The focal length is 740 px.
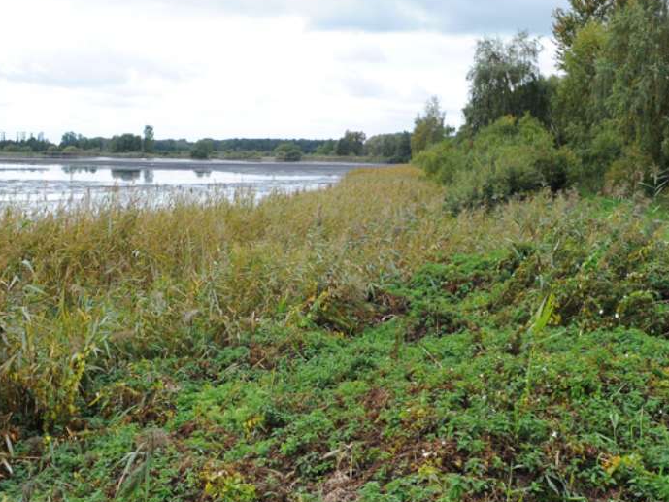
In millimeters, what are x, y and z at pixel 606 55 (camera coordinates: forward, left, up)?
(25097, -9442, 6778)

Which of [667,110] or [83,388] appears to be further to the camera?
[667,110]

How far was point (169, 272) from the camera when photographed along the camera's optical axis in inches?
389

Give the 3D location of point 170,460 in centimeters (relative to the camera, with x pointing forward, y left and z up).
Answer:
(505, 108, -138)

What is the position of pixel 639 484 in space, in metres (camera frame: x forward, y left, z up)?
(4.63, -1.90, -1.45)

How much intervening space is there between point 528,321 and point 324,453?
11.1ft

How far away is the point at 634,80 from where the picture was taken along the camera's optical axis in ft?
75.0

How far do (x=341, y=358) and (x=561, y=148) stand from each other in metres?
23.7

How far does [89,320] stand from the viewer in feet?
23.3

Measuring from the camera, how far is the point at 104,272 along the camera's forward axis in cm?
1015

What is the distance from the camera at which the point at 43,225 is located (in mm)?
10536

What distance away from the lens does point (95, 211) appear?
1182 centimetres

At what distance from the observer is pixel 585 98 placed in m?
30.7

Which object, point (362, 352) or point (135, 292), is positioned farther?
point (135, 292)

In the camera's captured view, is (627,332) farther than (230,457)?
Yes

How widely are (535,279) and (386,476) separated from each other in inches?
181

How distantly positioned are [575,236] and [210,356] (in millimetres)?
5211

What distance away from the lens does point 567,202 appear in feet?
43.6

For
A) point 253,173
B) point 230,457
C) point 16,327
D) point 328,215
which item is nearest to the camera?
point 230,457

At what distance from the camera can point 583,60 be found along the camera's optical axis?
31005 millimetres

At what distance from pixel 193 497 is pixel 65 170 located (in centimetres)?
4766

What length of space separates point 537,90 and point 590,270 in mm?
27041

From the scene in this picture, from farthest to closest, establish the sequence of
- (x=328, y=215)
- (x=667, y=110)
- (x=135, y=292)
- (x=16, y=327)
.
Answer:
(x=667, y=110), (x=328, y=215), (x=135, y=292), (x=16, y=327)
